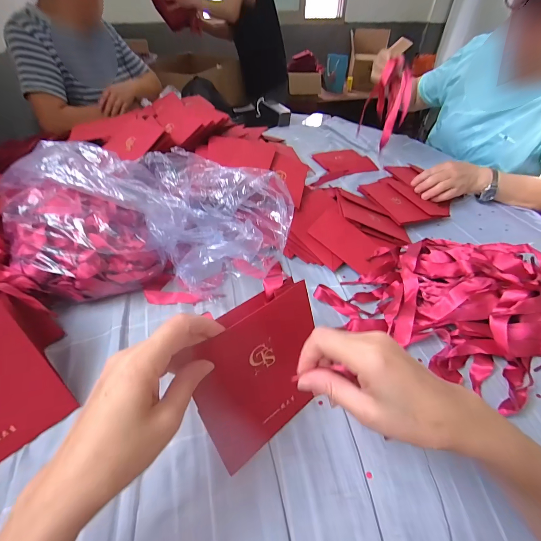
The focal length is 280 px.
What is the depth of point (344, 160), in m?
0.78
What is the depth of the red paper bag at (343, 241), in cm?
48.1
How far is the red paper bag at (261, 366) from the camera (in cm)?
27.8
